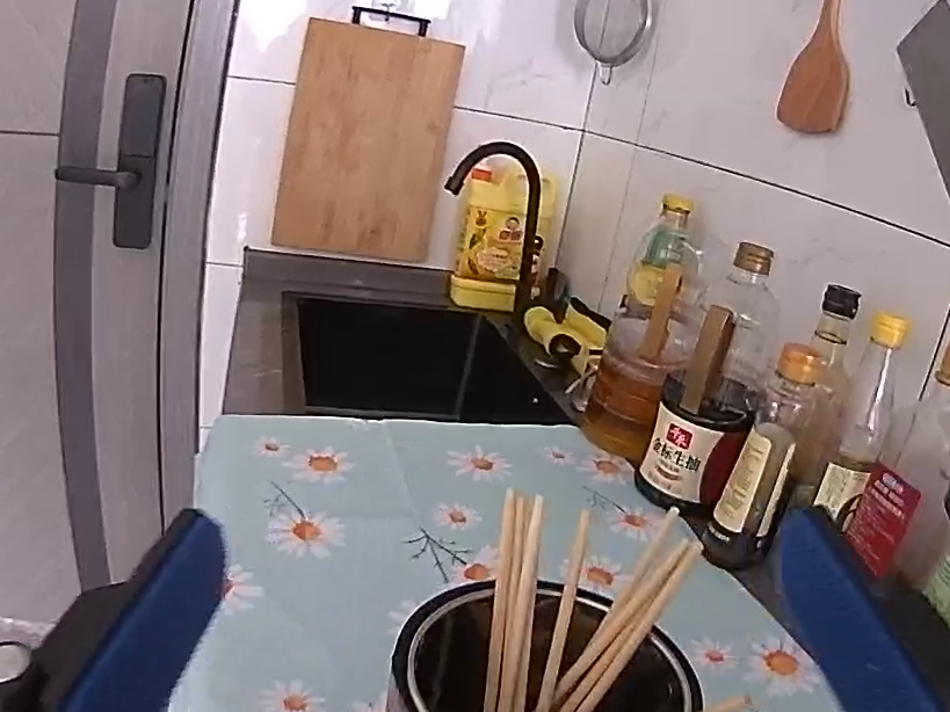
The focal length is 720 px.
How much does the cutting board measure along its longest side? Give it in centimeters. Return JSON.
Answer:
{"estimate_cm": 36.0}
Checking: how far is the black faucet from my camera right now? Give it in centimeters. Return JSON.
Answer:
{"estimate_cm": 98.0}
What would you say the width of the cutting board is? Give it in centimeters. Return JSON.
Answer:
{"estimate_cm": 25.4}
